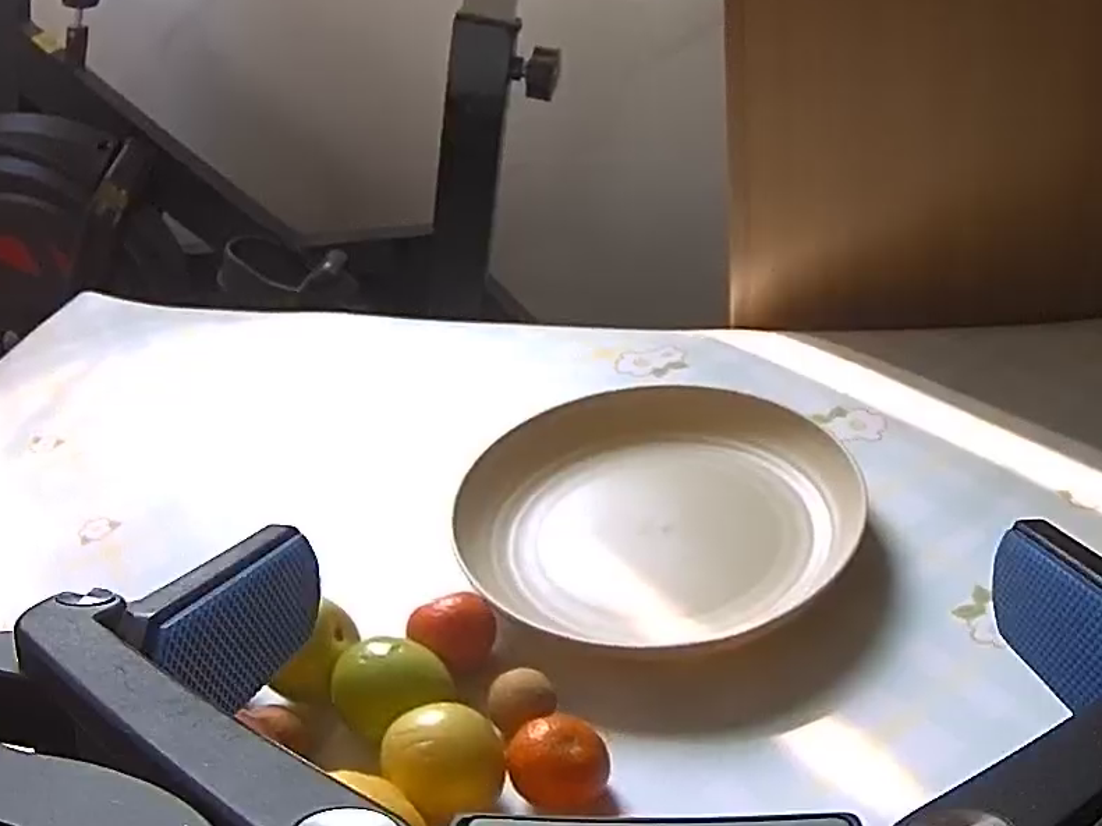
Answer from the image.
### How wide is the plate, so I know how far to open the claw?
195mm

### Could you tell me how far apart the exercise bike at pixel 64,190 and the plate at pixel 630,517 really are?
906mm

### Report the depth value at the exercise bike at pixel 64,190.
1062mm

